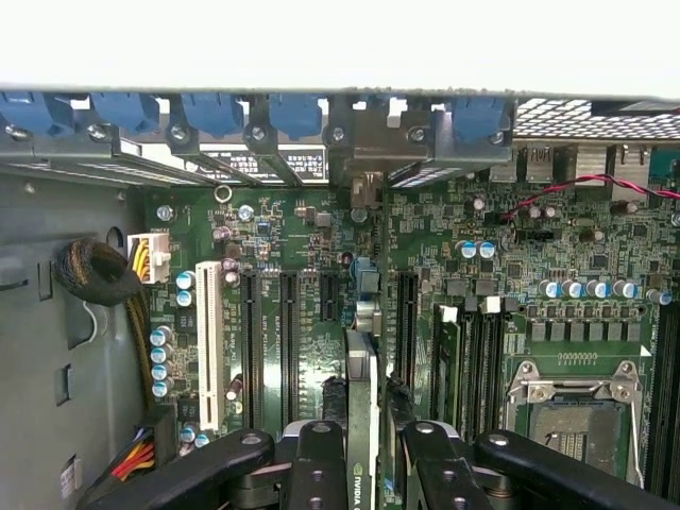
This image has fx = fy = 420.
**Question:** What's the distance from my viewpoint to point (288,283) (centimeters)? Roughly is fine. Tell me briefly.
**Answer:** The camera is separated from point (288,283) by 22 centimeters.

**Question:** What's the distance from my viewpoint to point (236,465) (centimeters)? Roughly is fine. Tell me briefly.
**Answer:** The camera is separated from point (236,465) by 9 centimeters.

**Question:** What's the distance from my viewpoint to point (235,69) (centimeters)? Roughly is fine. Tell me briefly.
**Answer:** The camera is separated from point (235,69) by 7 centimeters.

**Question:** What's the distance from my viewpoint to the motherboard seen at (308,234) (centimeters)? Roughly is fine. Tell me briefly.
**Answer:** The camera is separated from the motherboard seen at (308,234) by 22 centimeters.

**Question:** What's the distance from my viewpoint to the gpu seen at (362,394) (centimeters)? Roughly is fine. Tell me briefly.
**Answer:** The camera is separated from the gpu seen at (362,394) by 14 centimeters.

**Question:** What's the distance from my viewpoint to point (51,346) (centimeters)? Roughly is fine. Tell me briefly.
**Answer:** The camera is separated from point (51,346) by 16 centimeters.

